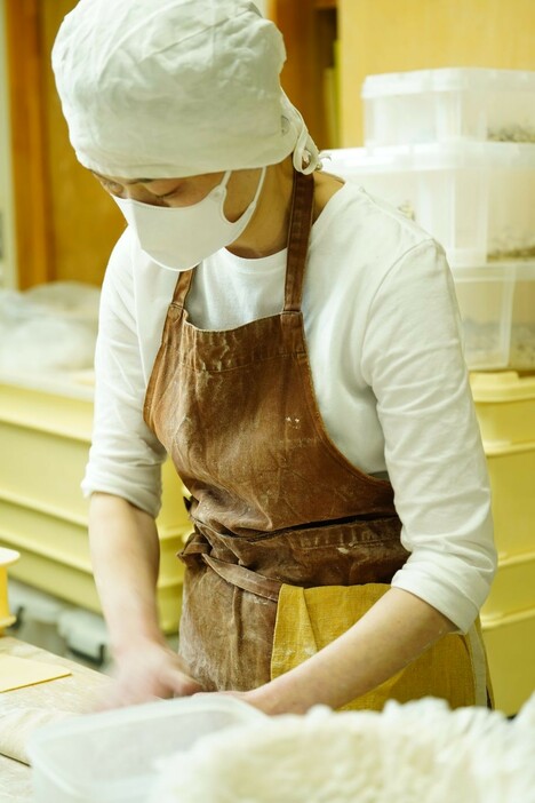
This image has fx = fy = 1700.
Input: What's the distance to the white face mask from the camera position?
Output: 1.92 meters
